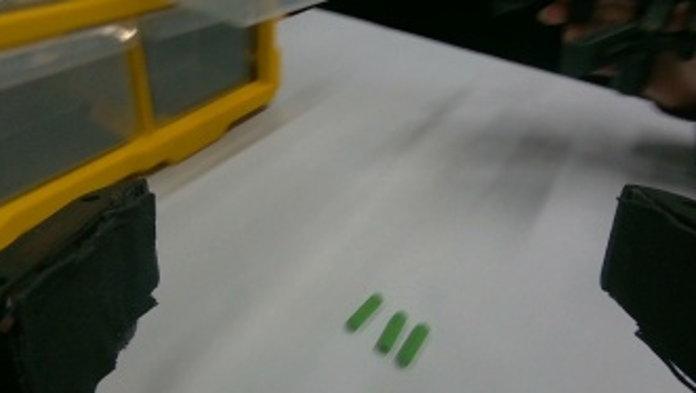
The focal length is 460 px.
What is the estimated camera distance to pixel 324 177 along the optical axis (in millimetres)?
336

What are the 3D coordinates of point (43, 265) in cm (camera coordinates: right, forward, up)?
(-4.1, 6.0, -0.9)

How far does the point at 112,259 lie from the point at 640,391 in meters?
0.253

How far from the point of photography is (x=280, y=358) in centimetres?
21.6

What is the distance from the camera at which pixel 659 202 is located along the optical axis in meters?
0.080

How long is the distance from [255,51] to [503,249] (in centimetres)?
24.6

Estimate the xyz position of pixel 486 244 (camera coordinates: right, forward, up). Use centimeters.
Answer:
(9.0, 29.9, -3.1)

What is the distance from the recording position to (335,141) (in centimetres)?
37.7

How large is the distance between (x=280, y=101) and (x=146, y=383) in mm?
283

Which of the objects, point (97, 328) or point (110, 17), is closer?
point (97, 328)

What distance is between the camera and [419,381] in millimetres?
216

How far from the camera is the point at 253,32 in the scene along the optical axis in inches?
14.05

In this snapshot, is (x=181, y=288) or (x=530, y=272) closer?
(x=181, y=288)

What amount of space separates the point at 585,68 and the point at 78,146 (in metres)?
0.301

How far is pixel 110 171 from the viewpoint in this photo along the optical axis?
0.280 m

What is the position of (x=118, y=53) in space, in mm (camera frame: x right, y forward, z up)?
(-135, 261, 85)

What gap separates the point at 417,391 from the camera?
0.212 meters

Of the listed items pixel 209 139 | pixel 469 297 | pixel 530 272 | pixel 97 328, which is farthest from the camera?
pixel 209 139

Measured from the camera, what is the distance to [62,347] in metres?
0.061

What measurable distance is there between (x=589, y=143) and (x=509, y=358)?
0.904ft

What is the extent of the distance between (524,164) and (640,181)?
0.098m

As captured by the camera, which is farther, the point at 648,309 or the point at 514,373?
the point at 514,373

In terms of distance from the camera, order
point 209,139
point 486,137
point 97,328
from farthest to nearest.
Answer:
1. point 486,137
2. point 209,139
3. point 97,328
